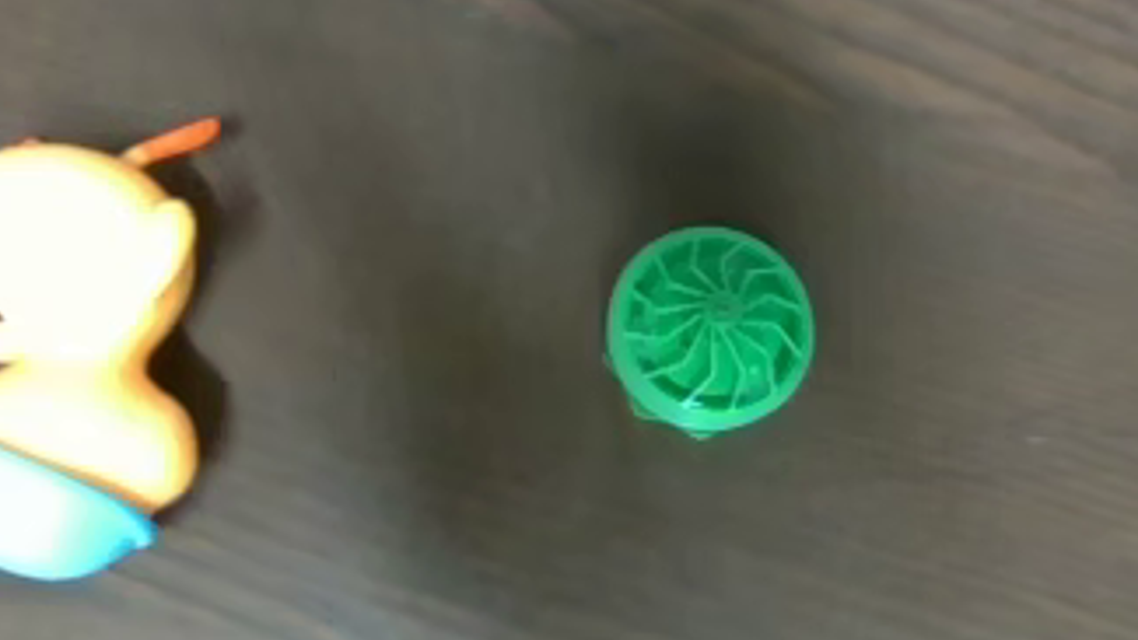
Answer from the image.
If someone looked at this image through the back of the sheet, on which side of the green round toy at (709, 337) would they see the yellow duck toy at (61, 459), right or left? right
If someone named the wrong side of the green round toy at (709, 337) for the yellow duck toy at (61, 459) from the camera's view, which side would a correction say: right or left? left
